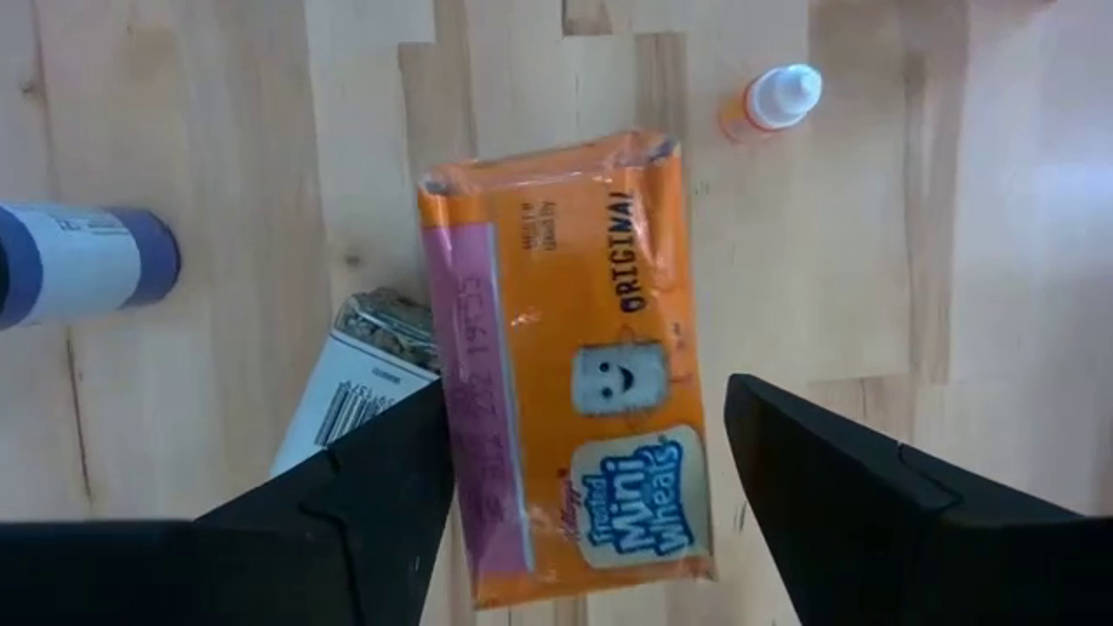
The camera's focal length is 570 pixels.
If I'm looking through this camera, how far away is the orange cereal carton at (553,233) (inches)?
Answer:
Approximately 3.2 inches.
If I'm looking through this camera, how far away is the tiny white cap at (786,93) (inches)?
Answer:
Approximately 6.4 inches.
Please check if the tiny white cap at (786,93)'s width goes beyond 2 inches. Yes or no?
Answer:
no
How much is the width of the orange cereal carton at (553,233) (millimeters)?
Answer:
Somewhere near 38 millimeters.
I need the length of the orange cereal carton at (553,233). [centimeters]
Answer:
around 6.9 centimeters
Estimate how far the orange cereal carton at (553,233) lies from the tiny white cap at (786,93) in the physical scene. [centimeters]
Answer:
Roughly 11.8 centimeters.
